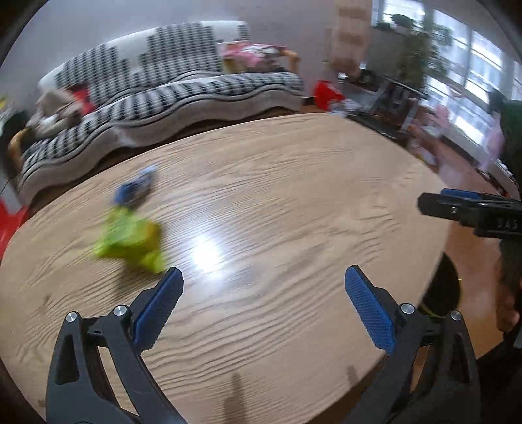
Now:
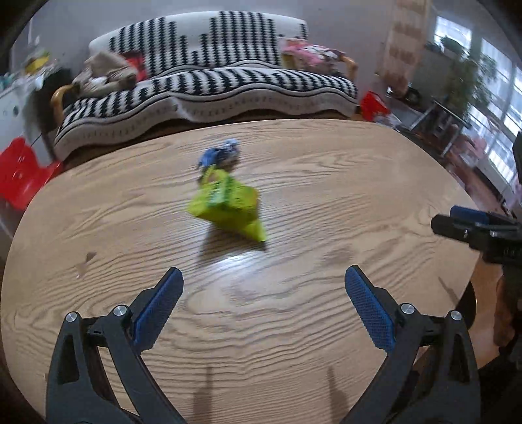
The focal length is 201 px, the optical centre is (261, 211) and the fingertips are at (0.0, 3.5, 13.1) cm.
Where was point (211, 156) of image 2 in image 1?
[120, 191]
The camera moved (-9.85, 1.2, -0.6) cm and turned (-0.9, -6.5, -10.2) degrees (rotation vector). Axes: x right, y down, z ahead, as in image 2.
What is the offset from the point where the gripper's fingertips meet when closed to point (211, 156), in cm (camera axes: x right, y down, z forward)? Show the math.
Same point in image 1: (120, 191)
Lens distortion: too large to triangulate
Estimated depth: about 27.4 cm
Right of the camera: about -7.2 cm
Down from the camera: about -7.9 cm
From the fingertips = (right, down, depth) - fingertips = (-7.2, -7.9, 27.4) - (0.0, 3.5, 13.1) = (-7.2, -11.4, 14.3) cm
If I closed now, would that point be between the fingertips? no
